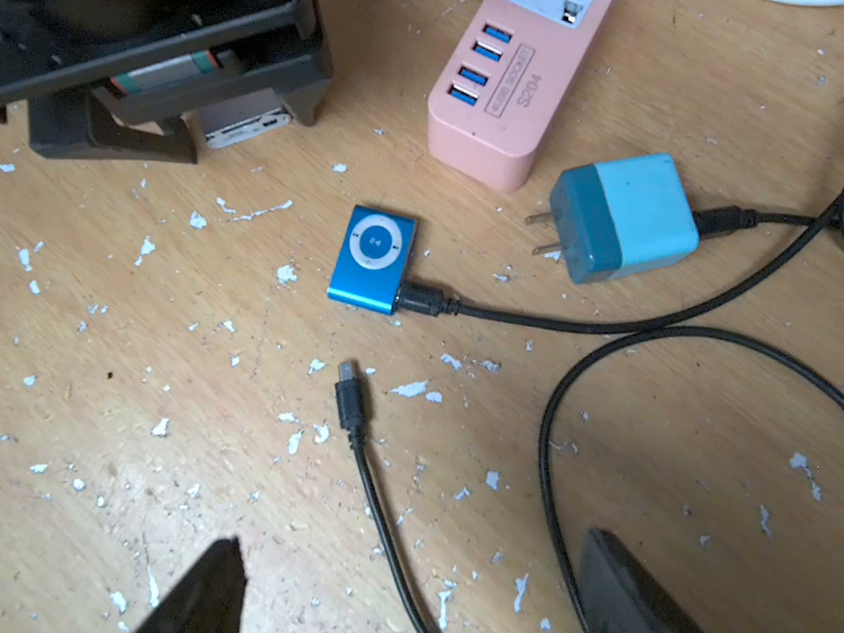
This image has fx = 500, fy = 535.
- Calculate the end-effector-frame translation, excluding approach, that aligns the gripper with the plug @ (x=624, y=222). [cm] Roughly is fine. Don't use digits.
- Eight centimetres right, two centimetres up.
- Calculate the end-effector-frame translation, excluding approach, that aligns the gripper with the pink power strip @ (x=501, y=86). [cm] Roughly is fine. Don't use digits.
- Four centimetres right, six centimetres up.
